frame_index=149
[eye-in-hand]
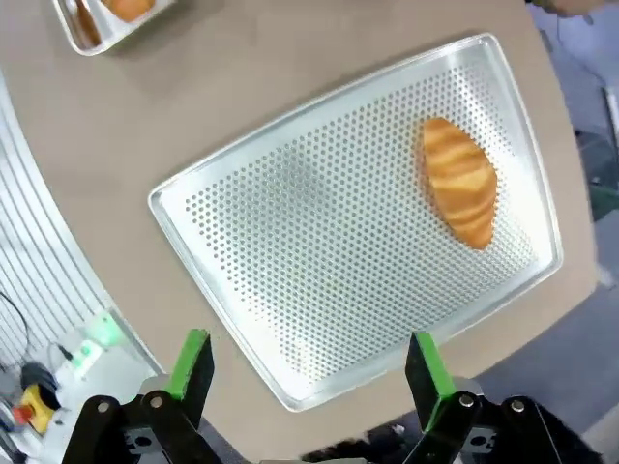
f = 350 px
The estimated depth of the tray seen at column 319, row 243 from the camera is 36 centimeters.
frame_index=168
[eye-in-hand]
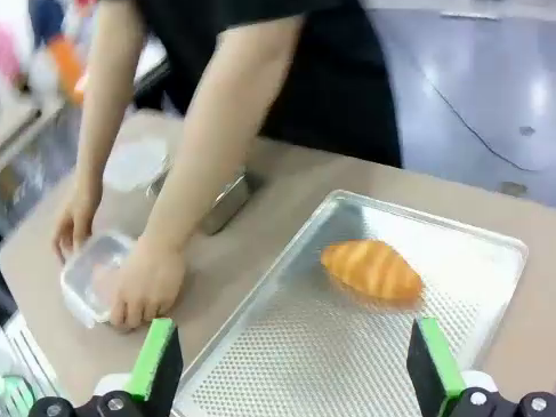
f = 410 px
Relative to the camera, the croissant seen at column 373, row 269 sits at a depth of 47 centimeters.
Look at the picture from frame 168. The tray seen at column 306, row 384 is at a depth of 45 centimeters.
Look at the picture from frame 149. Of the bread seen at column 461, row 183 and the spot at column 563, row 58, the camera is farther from the spot at column 563, row 58.
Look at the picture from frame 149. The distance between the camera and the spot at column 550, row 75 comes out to 32 centimeters.
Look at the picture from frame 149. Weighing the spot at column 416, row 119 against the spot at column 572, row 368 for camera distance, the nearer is the spot at column 416, row 119.
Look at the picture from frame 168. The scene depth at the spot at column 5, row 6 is 291 centimeters.
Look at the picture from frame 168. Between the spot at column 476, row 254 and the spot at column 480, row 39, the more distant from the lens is the spot at column 480, row 39.
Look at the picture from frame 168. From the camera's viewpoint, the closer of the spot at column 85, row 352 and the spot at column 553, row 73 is the spot at column 85, row 352.
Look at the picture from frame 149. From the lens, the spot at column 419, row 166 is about 34 centimeters away.
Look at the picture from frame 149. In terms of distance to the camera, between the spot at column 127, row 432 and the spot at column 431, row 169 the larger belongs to the spot at column 431, row 169.
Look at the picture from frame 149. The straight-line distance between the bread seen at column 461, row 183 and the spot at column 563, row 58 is 149 centimeters.
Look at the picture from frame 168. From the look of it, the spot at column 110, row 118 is 72 centimeters from the camera.
